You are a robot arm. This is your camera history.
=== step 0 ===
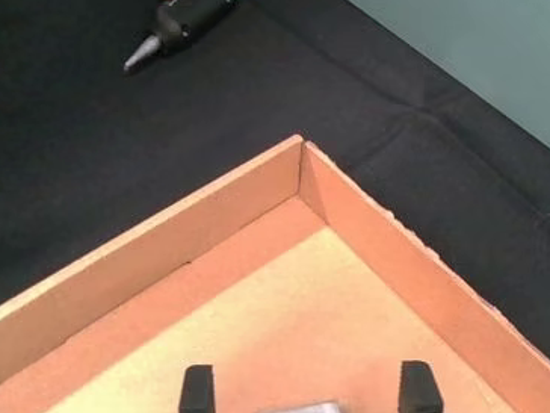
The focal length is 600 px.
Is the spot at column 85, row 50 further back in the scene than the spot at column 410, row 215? Yep
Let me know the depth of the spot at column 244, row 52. 0.366 metres
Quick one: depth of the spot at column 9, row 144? 0.315 metres
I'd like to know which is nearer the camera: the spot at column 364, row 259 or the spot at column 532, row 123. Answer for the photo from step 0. The spot at column 364, row 259
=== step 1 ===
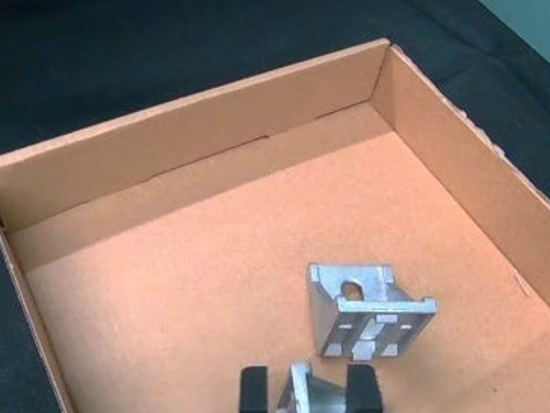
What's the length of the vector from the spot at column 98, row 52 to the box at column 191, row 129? 0.095 metres
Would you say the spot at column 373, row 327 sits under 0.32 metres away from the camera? Yep
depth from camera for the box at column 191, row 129 0.263 metres
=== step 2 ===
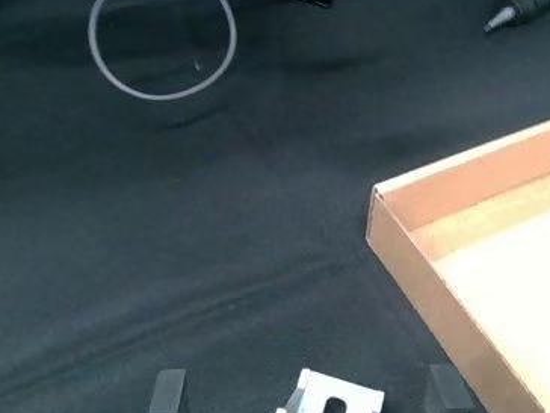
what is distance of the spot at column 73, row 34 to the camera 0.429 metres
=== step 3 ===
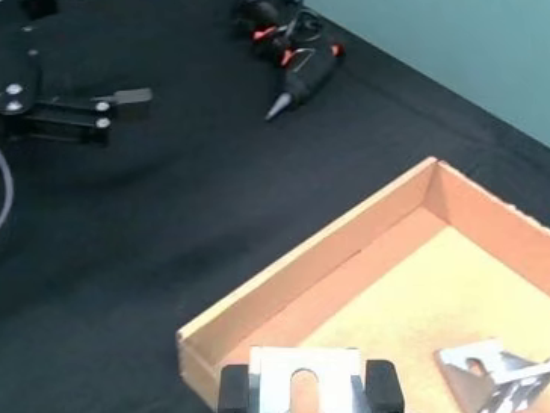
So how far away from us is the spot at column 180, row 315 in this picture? 0.328 metres
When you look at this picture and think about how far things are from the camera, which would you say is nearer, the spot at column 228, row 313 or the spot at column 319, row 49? The spot at column 228, row 313
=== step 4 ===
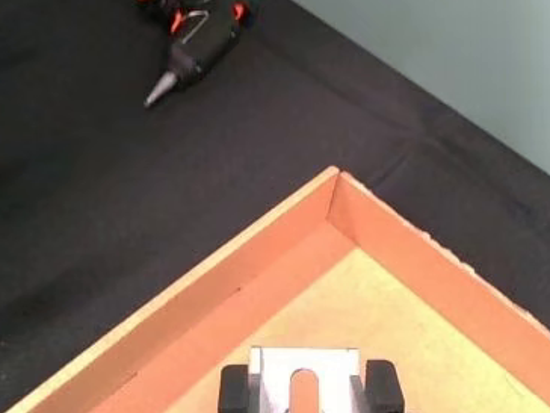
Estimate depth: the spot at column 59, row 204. 0.318 metres
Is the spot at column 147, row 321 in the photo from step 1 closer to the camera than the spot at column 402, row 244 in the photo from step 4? Yep
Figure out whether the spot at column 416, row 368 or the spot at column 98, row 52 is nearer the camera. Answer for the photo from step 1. The spot at column 416, row 368
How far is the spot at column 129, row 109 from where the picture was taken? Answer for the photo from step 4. 0.365 metres
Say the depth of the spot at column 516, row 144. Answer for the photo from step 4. 0.716 metres
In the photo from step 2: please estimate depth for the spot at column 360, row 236 0.310 metres
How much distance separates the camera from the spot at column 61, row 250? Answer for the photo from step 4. 0.302 metres
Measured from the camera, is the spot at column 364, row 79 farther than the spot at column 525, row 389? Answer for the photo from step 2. Yep
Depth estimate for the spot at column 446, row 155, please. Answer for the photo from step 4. 0.369 metres
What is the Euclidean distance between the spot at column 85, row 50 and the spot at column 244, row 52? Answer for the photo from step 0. 0.098 metres
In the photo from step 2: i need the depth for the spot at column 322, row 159 0.346 metres
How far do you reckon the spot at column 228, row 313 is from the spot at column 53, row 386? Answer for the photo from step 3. 0.094 metres
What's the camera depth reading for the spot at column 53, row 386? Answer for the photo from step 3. 0.294 metres
